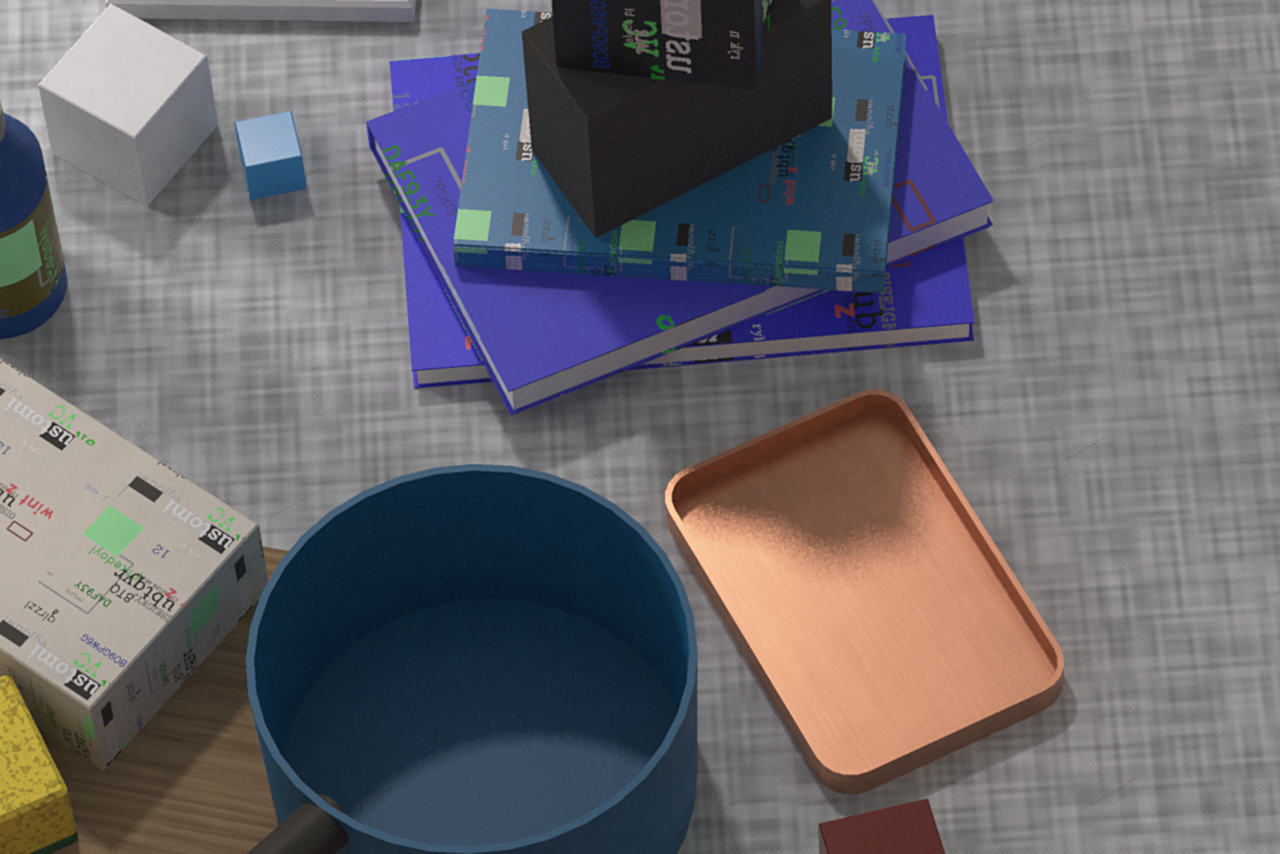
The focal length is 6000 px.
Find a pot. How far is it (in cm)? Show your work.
Pixel: (476, 674)
Edge pixels: (246, 659), (697, 659)
Apparent size = 697 - 246 = 451 px
Real size ~ 17.0 cm
Depth = focal length * real size / apparent size = 6000 * 17.0 / 451 = 226.2 cm
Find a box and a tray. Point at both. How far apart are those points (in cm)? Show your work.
Box: at (668, 124), depth ~ 238.1 cm
Tray: at (864, 591), depth ~ 237.4 cm
Difference in the image plane ~ 20.1 cm
Depth difference = 238.1 - 237.4 = 0.7 cm
Straight-line distance = sqrt(difference in the image plane**2 + depth difference**2) = sqrt(20.1**2 + 0.7**2) = 20.1 cm
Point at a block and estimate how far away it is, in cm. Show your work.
Pixel: (270, 155)
Edge pixels: (263, 116), (278, 194)
Apparent size = sqrt((278 - 263)**2 + (194 - 116)**2) = 79 px
Real size ~ 3.3 cm
Depth = focal length * real size / apparent size = 6000 * 3.3 / 79 = 250.6 cm
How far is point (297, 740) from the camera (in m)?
2.34
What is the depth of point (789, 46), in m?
2.39
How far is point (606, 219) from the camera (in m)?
2.41
